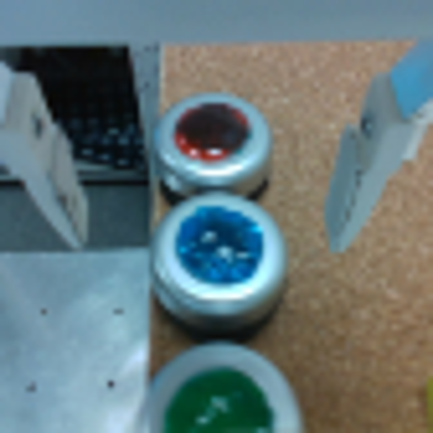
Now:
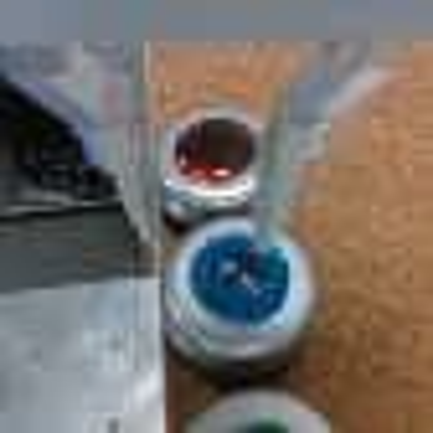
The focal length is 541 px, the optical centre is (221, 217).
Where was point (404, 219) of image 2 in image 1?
[379, 210]
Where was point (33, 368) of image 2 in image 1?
[40, 325]
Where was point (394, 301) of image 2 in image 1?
[360, 282]
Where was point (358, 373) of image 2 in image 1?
[318, 340]
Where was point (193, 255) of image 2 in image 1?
[179, 223]
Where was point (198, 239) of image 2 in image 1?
[186, 210]
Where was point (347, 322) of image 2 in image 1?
[316, 296]
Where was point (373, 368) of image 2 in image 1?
[333, 337]
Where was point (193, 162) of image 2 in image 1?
[190, 141]
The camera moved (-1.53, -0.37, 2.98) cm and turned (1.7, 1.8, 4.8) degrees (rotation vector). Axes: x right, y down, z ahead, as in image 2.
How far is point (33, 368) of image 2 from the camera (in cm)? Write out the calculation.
Match in image 1: (40, 325)
Lens distortion: small
Without the rotation = (40, 325) rotated by (-1.7, -1.8, -4.8) degrees = (30, 359)
Shift in y = 359 - 368 = -9 px, too small to triangulate
Depth by eye ≈ 70.5 cm
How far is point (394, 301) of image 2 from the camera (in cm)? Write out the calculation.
Match in image 1: (360, 282)
Lens distortion: small
Without the rotation = (360, 282) rotated by (-1.7, -1.8, -4.8) degrees = (348, 287)
Shift in x = 348 - 394 = -46 px
Pixels from centre = 348 - 221 = 127 px
Depth = (focal length · move right - pixels from centre · move ahead) / shift = (541 · (-1.53) - 127 · 2.98) / (-46) = (-827.73 - 378.46) / (-46) = -1206.19 / (-46) = 26.2 cm
